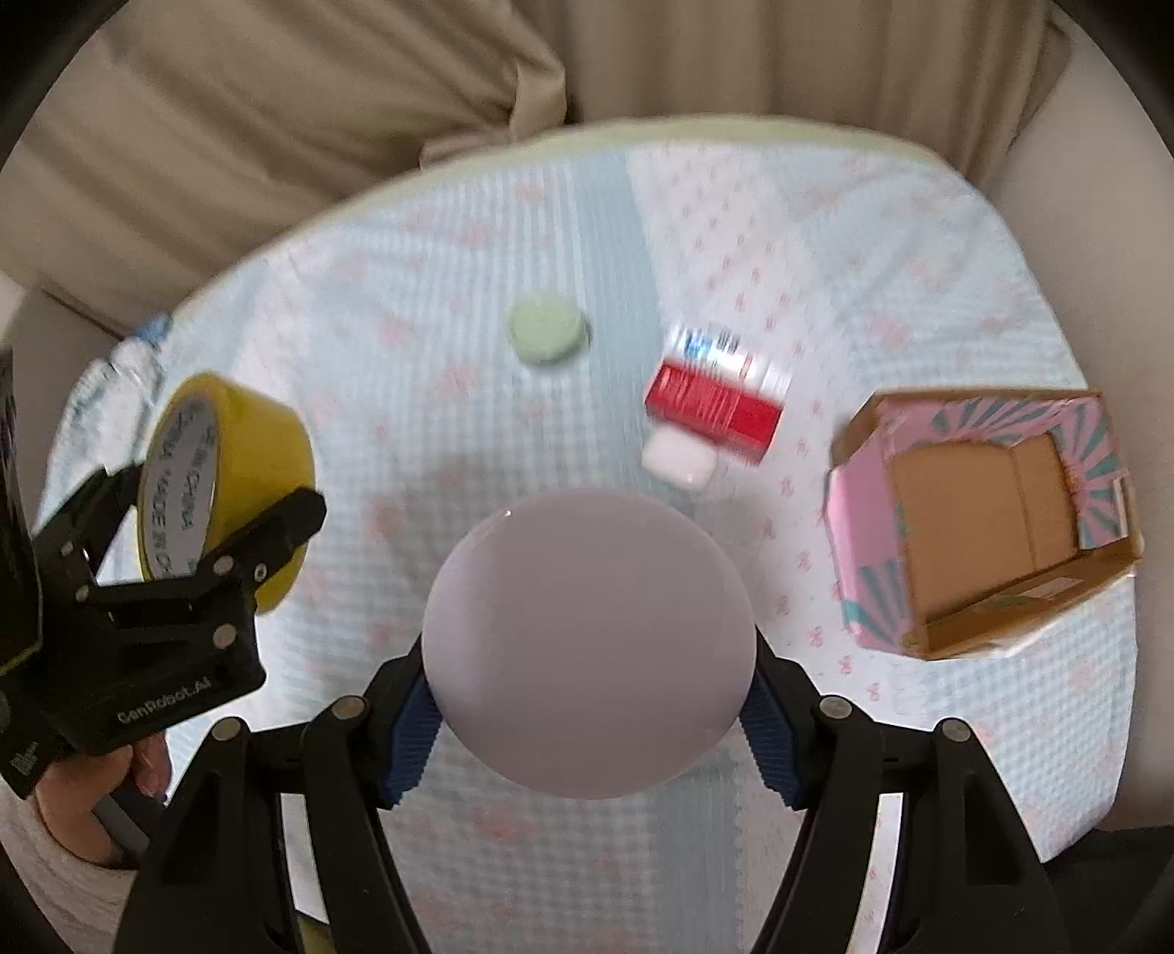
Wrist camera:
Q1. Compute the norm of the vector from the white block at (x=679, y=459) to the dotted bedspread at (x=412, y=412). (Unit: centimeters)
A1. 25.7 centimeters

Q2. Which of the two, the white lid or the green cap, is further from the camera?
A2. the green cap

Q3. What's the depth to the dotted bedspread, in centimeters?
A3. 40.9 centimeters

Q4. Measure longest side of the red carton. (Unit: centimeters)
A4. 10.2 centimeters

